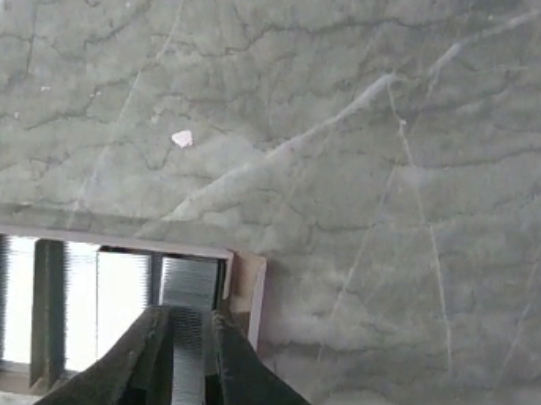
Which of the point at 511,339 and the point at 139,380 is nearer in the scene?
the point at 139,380

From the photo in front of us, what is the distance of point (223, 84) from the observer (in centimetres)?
14.9

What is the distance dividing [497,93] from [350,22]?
3.4 cm

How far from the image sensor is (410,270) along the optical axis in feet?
0.512

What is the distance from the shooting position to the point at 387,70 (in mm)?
148

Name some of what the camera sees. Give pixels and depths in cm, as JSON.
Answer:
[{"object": "staples", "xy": [81, 301], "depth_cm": 15.4}]

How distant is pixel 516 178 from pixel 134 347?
0.089 meters

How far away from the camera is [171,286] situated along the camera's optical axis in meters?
0.152

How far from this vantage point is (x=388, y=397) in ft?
0.531

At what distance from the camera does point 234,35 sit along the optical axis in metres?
0.148

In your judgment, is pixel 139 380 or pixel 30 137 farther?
pixel 30 137

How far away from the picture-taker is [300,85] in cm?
14.9

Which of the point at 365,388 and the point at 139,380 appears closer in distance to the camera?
the point at 139,380

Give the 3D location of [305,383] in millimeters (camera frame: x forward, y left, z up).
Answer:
(161, -8, -43)

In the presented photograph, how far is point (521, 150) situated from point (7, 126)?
0.113m

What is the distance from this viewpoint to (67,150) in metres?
0.153

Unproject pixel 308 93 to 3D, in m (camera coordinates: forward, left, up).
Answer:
(0.149, -0.008, 0.023)

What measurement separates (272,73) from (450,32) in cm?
3.8
